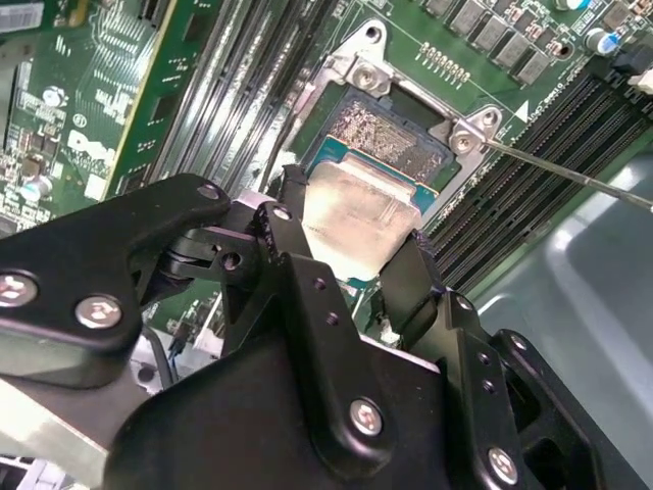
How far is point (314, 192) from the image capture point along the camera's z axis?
139 millimetres

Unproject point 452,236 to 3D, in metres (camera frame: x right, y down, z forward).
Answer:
(0.060, -0.003, 0.189)

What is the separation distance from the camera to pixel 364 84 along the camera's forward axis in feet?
0.479

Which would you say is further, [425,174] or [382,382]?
[425,174]

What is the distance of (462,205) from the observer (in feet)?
0.590

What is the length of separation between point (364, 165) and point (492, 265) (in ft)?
0.317

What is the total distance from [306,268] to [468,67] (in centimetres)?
10.8

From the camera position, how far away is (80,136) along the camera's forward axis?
0.544 ft

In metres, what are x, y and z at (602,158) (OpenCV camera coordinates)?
(0.114, -0.035, 0.165)

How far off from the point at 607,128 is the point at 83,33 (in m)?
0.200

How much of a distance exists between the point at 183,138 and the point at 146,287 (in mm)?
90

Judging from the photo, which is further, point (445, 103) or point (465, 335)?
point (445, 103)

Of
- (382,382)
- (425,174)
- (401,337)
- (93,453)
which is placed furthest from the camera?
(425,174)

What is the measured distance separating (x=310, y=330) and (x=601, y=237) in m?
0.156

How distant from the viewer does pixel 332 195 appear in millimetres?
139

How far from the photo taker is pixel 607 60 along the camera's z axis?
0.138 metres

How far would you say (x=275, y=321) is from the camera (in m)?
0.090

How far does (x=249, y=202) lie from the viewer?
121 millimetres

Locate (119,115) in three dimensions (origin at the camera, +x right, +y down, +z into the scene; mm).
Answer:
(-82, -51, 161)

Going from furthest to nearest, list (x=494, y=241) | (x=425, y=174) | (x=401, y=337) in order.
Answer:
(x=494, y=241), (x=425, y=174), (x=401, y=337)

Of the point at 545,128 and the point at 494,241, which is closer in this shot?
the point at 545,128

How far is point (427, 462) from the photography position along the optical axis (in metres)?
0.068
